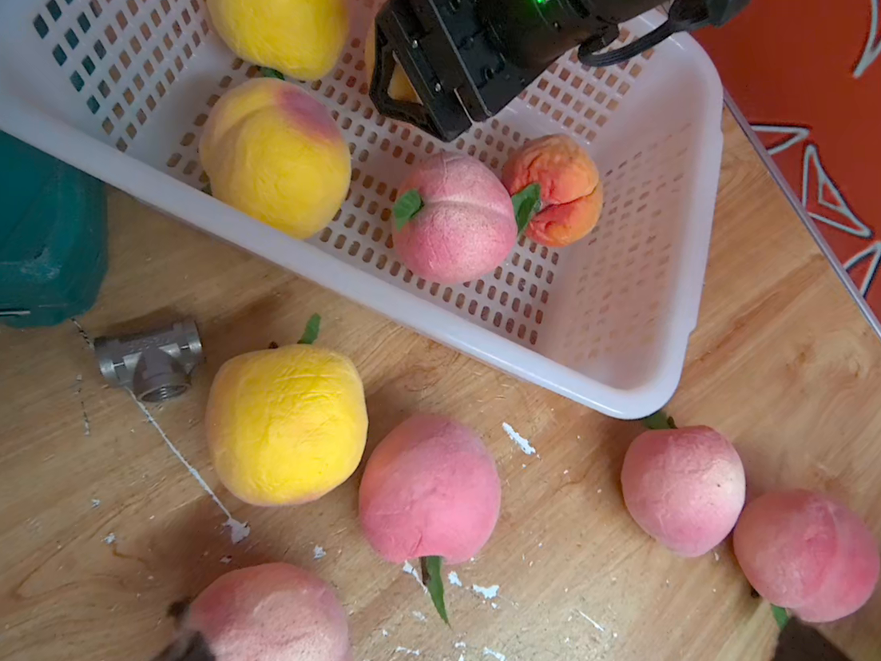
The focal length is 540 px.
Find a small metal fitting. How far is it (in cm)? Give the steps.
Location: (146, 363)
Edges: (144, 333), (158, 401)
Apparent span = sqrt((158 - 144)^2 + (401 - 333)^2) = 69 px
Actual span: about 3.4 cm
Distance = focal length * actual span / apparent span = 540 * 3.4 / 69 = 26.6 cm
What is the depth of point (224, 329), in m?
0.305
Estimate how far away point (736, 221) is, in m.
0.560
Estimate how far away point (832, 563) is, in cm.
36.5
